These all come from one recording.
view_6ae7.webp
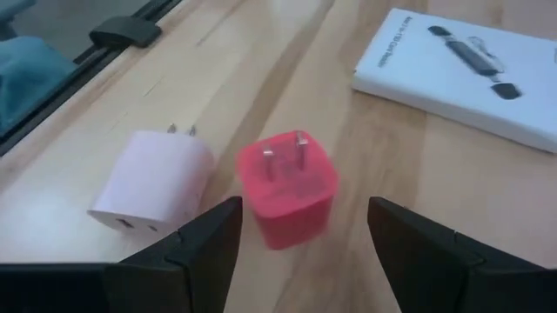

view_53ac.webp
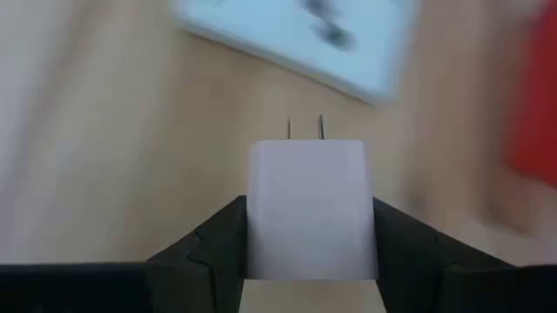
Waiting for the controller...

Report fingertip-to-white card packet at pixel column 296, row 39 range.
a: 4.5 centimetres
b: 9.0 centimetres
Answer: b
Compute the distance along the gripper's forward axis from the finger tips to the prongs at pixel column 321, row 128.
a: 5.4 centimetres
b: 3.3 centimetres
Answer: a
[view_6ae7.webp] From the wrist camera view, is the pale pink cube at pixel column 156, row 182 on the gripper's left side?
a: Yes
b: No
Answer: a
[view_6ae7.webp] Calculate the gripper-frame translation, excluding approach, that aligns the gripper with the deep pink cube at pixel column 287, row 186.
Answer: 0.7 centimetres left, then 0.9 centimetres up
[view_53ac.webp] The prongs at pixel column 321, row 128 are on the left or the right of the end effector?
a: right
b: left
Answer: a
